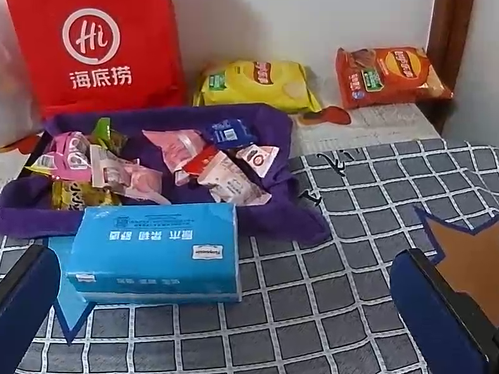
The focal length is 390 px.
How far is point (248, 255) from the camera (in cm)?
39.0
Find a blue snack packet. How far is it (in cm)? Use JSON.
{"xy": [230, 133], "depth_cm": 48.7}
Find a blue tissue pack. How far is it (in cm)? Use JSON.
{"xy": [145, 254], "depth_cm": 32.9}
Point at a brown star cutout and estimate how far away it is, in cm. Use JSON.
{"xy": [479, 265], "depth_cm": 33.5}
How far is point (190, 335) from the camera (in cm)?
32.1
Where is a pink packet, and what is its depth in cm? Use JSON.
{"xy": [230, 185], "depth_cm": 42.5}
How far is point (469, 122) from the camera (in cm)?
60.6
